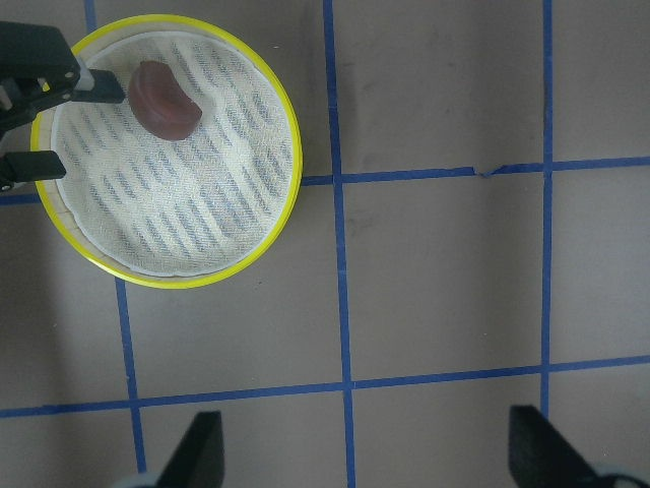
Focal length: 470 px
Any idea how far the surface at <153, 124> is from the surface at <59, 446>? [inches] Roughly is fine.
16 inches.
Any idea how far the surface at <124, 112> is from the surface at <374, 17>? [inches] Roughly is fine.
11 inches.
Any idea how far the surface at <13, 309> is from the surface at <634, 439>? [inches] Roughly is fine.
29 inches.
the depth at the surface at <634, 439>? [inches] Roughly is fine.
23 inches.
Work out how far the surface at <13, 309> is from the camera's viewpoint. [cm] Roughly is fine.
51 centimetres.
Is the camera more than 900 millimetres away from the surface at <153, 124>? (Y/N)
N.
